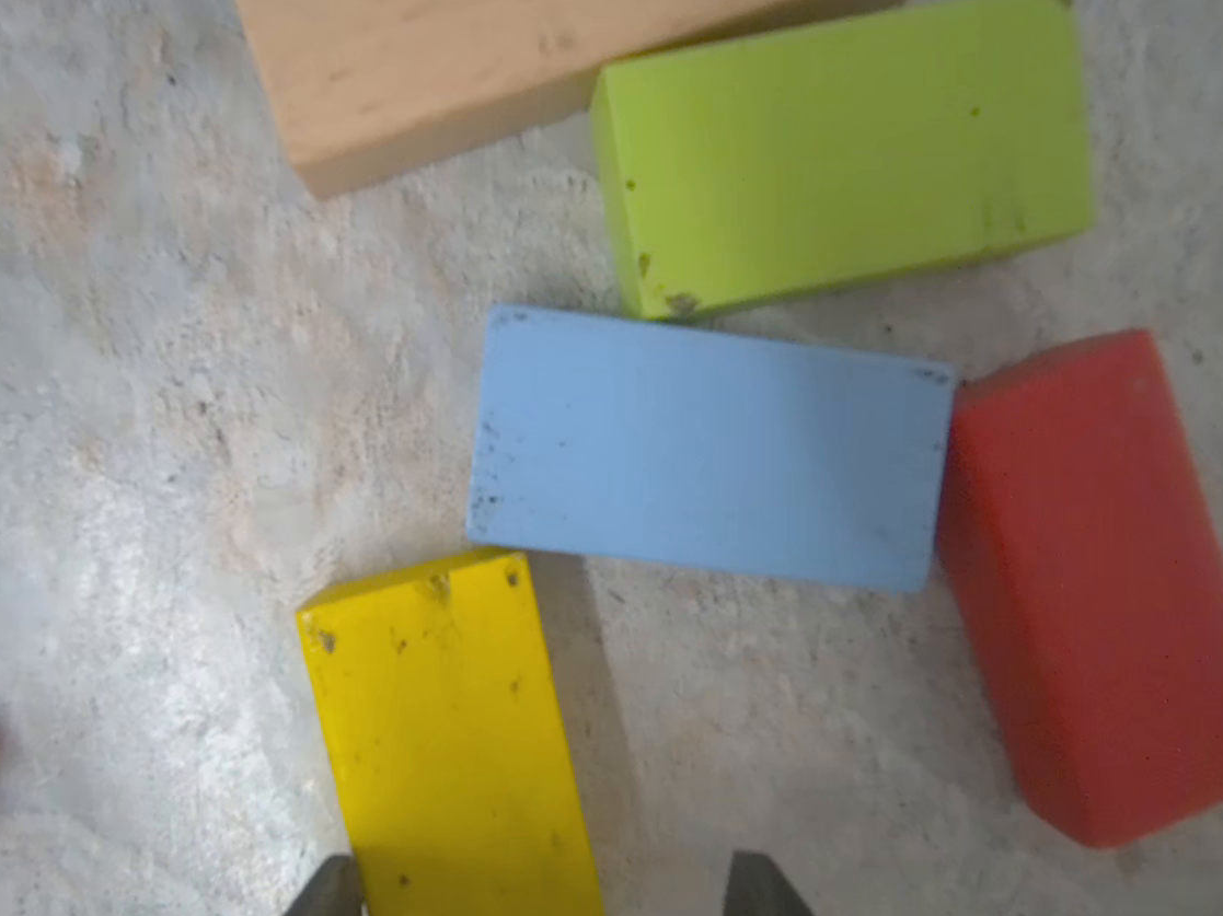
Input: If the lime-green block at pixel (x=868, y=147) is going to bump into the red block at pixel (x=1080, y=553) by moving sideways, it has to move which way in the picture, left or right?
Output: Right.
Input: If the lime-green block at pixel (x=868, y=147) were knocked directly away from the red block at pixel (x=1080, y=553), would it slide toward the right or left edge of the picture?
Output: Left.
